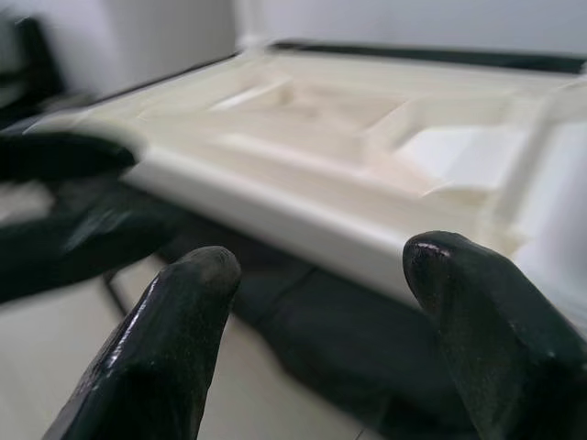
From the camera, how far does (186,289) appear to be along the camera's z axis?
0.073 m

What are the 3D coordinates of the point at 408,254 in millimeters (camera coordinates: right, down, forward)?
(31, 11, 100)

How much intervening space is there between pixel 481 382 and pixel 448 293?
0.73 inches

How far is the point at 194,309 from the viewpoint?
69mm

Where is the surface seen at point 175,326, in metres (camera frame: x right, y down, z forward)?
(-0.021, 0.020, 0.064)

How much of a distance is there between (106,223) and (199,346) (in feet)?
0.265

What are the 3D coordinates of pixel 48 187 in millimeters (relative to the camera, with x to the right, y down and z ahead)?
(-122, -12, 184)

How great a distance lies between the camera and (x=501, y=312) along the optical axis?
0.208 ft

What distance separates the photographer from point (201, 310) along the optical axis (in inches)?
2.85

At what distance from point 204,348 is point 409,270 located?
57mm

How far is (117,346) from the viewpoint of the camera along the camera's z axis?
0.060 m

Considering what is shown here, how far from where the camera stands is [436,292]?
0.087 metres

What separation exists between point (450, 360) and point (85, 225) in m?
0.120

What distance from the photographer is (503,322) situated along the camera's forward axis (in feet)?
0.207

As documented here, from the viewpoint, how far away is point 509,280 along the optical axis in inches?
2.68

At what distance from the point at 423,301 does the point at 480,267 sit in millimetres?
26

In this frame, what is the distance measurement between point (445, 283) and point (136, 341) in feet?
0.207

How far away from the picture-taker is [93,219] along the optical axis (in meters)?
0.131
